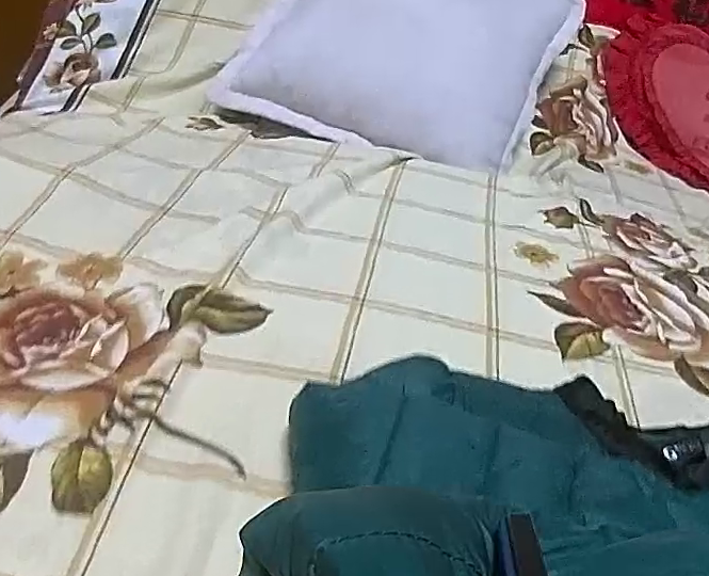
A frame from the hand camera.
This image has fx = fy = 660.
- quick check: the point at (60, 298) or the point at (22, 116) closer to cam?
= point at (60, 298)
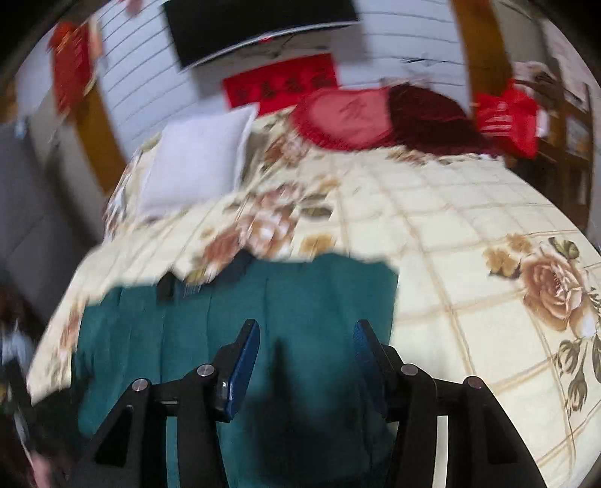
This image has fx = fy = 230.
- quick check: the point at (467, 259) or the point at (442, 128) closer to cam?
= point at (467, 259)
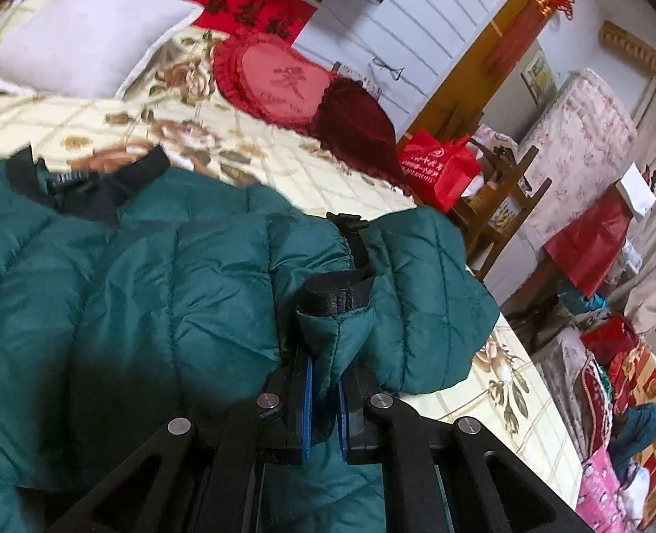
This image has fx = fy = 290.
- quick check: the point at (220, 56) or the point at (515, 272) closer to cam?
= point at (220, 56)
